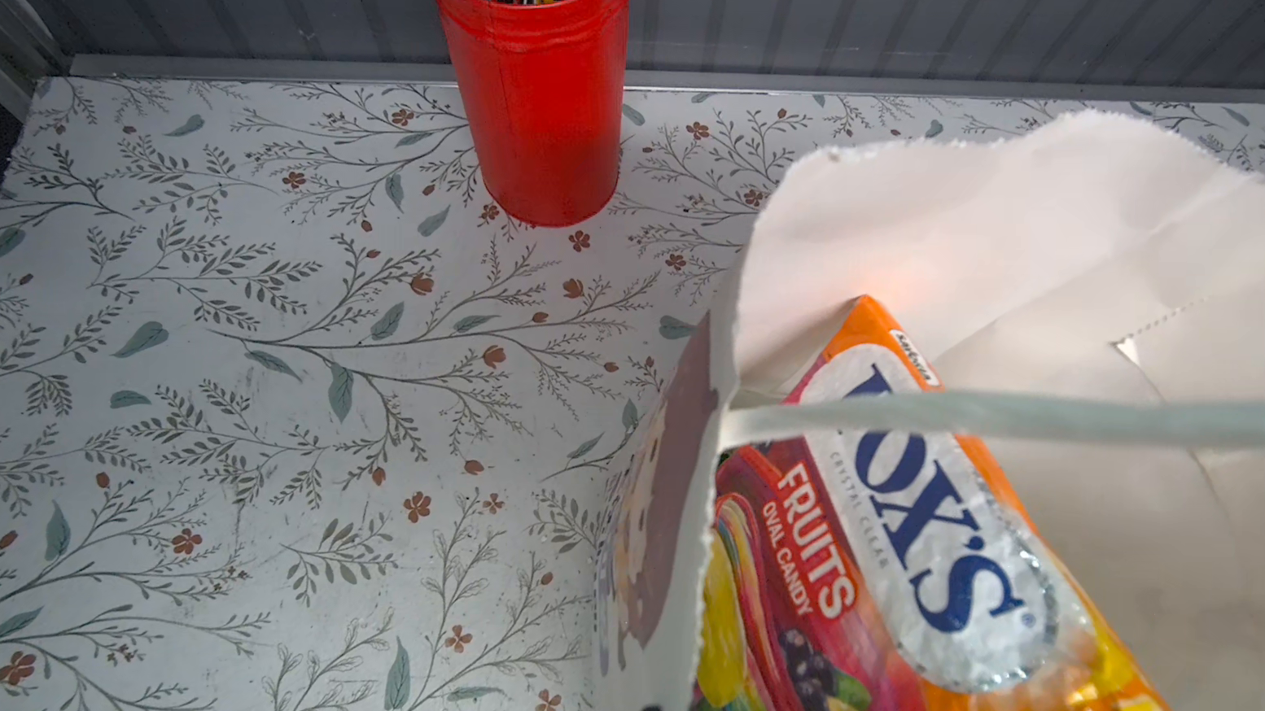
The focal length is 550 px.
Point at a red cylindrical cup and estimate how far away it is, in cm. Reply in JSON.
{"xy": [537, 57], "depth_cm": 29.7}
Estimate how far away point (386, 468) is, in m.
0.345
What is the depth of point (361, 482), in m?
0.340
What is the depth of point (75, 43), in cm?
43.7
